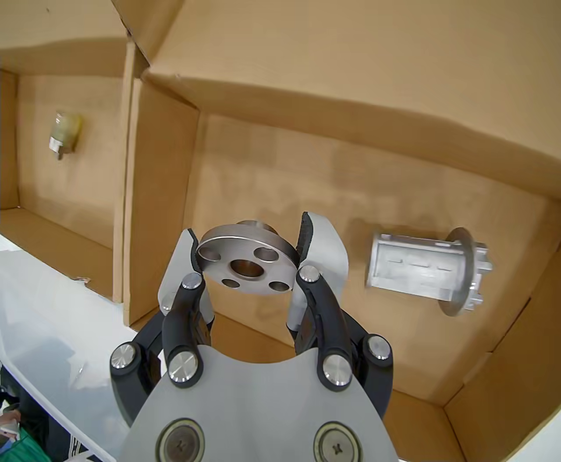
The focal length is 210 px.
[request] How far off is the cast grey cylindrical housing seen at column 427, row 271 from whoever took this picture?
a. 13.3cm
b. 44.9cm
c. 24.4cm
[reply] a
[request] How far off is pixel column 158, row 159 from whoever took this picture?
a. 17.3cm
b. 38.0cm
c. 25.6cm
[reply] a
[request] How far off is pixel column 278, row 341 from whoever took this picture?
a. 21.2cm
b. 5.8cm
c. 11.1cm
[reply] a
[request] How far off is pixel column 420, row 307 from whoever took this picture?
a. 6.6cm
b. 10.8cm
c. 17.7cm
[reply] c
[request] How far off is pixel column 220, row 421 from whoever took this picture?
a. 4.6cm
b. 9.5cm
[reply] a
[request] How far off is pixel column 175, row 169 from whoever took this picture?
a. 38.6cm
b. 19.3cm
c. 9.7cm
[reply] b
